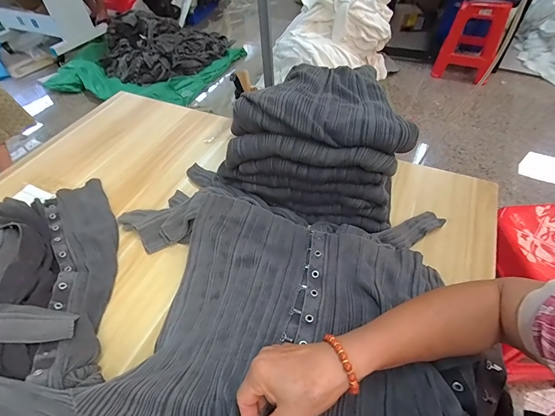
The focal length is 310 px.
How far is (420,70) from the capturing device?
2256mm

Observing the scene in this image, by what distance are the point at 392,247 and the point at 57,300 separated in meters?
0.513

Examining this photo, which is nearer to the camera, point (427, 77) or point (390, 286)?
point (390, 286)

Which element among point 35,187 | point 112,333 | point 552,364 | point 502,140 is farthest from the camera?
point 502,140

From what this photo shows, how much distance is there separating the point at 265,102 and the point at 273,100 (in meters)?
0.012

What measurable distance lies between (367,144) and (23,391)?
52.1cm

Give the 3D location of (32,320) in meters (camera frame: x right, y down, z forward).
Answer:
(-0.323, 0.148, 0.411)

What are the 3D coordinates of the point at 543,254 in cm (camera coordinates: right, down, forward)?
(65.7, 11.5, 77.3)

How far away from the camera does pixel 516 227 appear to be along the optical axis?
2.673 feet

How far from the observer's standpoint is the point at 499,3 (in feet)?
6.408

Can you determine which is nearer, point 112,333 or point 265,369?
point 265,369

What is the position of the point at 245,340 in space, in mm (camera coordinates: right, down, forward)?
(-41, 168, 397)

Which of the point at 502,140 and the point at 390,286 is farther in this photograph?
the point at 502,140

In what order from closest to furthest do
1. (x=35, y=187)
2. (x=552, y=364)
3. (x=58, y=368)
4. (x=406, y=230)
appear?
1. (x=552, y=364)
2. (x=58, y=368)
3. (x=406, y=230)
4. (x=35, y=187)

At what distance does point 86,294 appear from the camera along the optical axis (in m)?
0.482

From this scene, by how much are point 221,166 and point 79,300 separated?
1.000 ft

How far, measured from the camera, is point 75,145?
0.751m

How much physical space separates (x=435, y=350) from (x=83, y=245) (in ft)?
1.843

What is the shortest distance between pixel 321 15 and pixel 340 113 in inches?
59.32

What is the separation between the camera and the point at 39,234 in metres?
0.548

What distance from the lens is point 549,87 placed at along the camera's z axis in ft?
6.889

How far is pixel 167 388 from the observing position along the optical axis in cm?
36.2

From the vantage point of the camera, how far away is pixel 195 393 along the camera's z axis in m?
0.358
